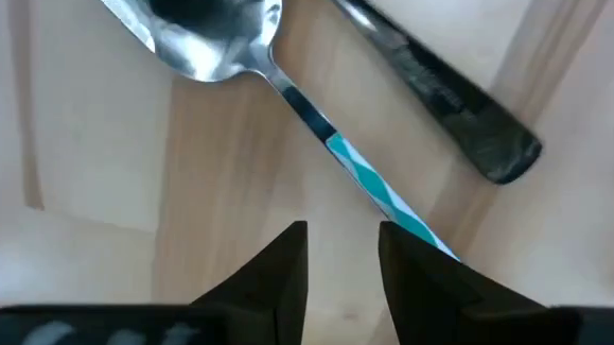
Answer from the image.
Estimate the camera's range to the point at (x=121, y=39). Use centimeters. Answer: ~9.0 cm.
I want to know how far the point at (x=87, y=149) is from the camera. Use centimeters. Answer: ~10.2 cm.
The point at (x=427, y=260) is how far from the camera in centimeters? Answer: ~7.6 cm.
